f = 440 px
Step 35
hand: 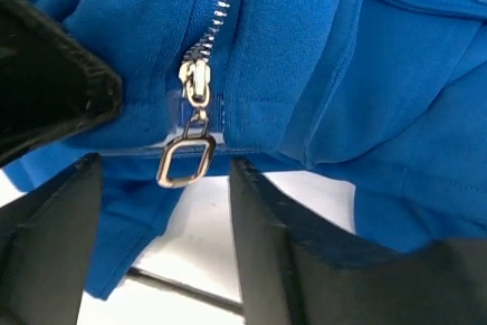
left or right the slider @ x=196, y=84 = right
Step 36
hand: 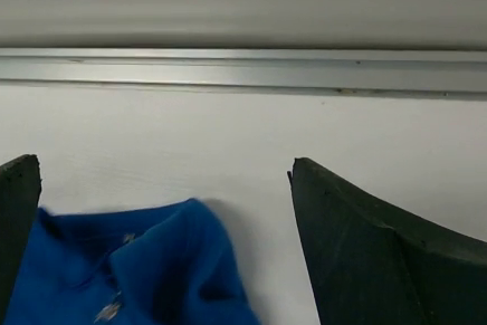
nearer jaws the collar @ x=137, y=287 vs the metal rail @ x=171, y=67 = the collar
